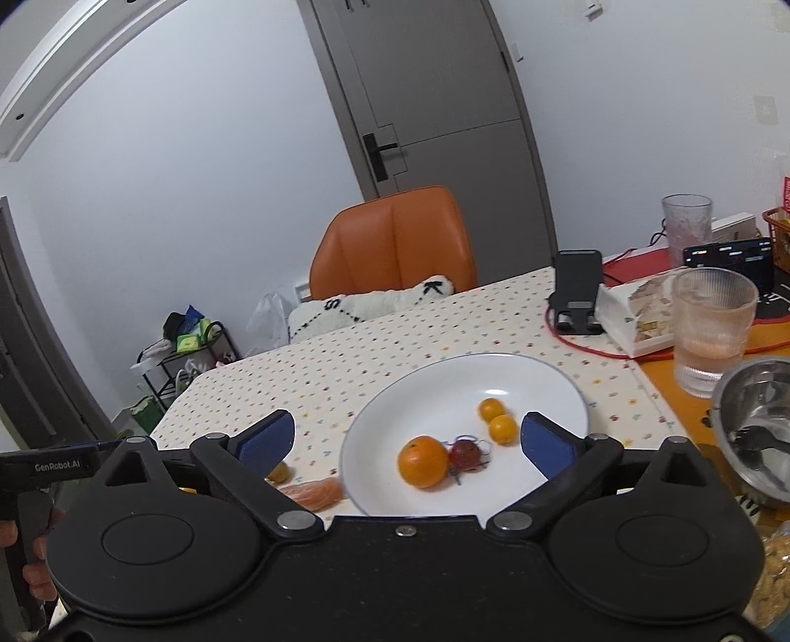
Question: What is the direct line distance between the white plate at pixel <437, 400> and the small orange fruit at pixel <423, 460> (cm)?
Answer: 9.8 cm

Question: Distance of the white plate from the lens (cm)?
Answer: 36.1 cm

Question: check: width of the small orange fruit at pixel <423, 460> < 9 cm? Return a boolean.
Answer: true

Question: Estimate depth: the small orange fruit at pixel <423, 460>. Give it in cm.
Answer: 26.9 cm

